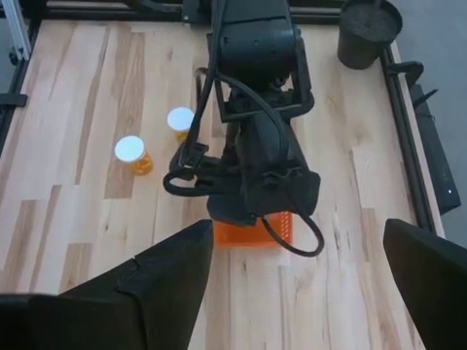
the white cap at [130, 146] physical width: 0.045 m
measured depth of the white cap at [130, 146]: 0.495 m
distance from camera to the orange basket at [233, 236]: 0.515 m
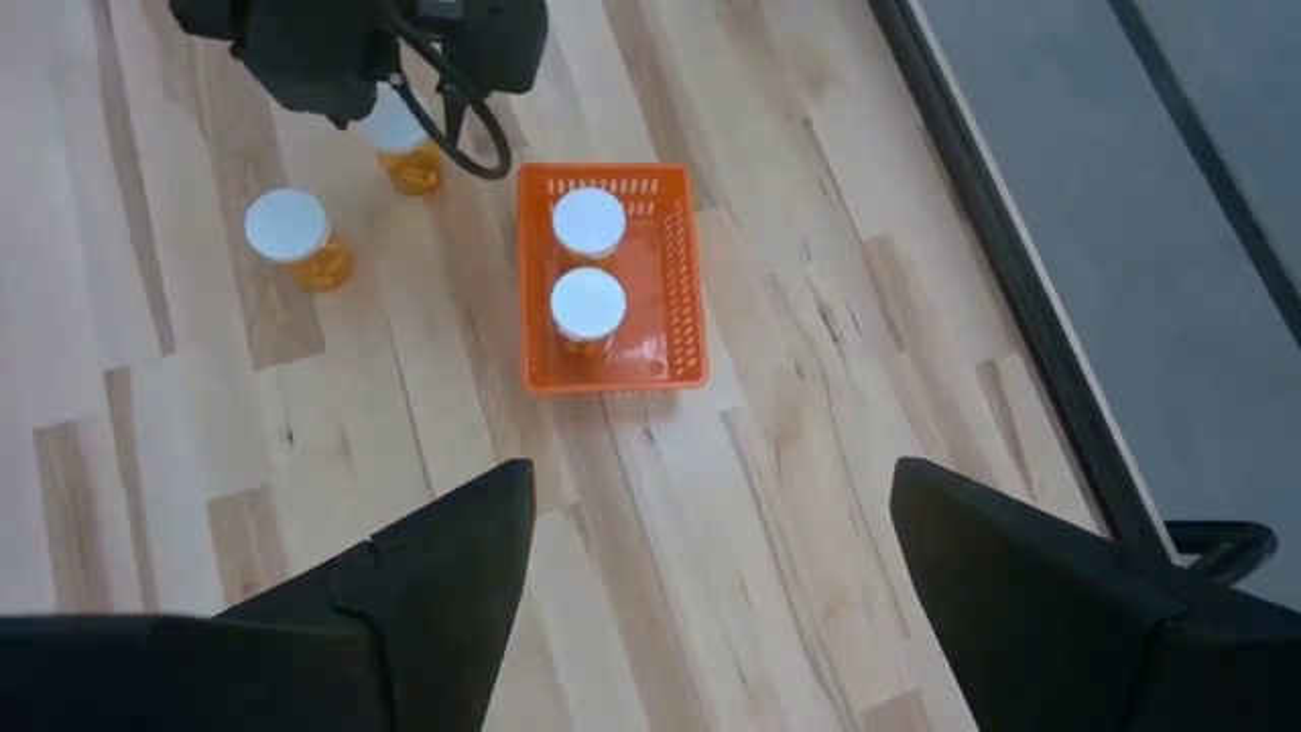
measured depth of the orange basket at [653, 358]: 0.462 m
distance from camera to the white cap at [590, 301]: 0.397 m
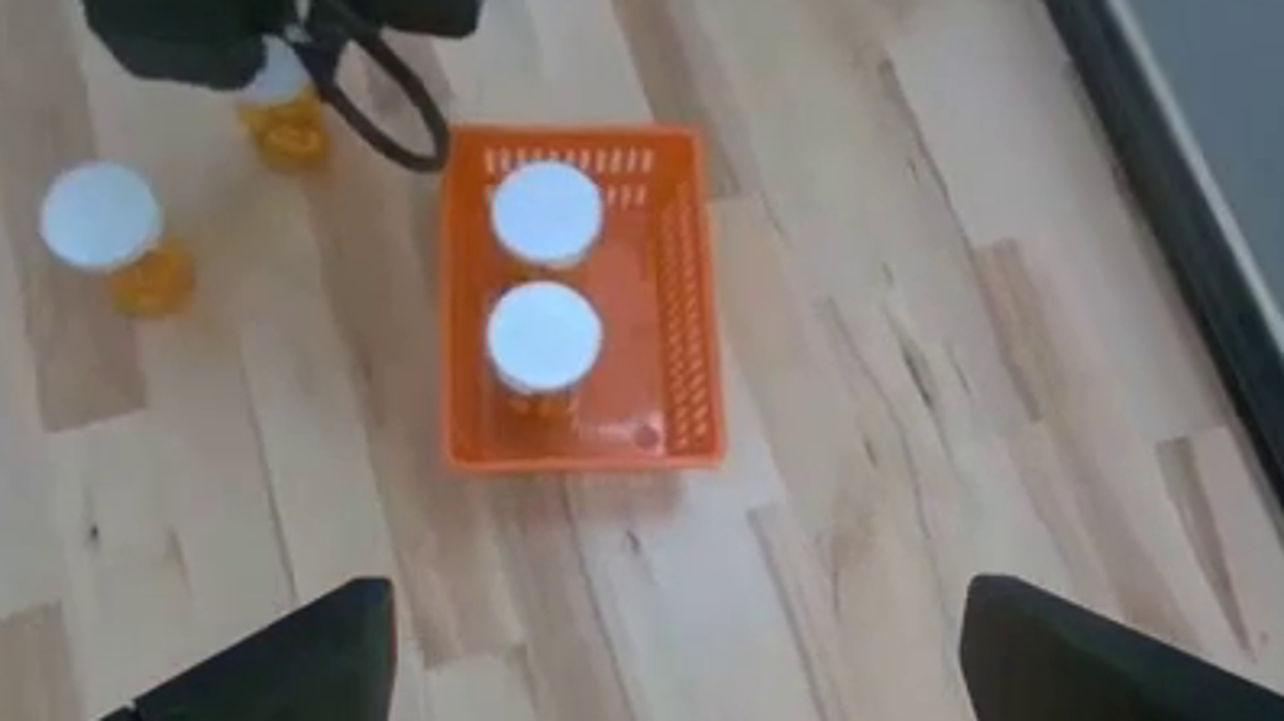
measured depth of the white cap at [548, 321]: 0.416 m
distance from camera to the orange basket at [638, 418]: 0.477 m
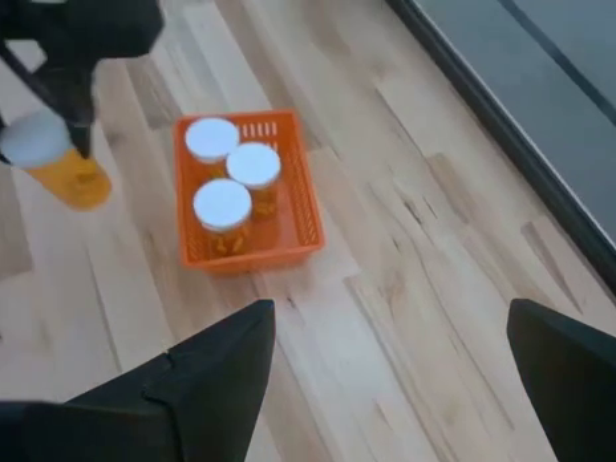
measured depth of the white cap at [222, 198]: 0.348 m
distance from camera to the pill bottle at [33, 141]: 0.282 m
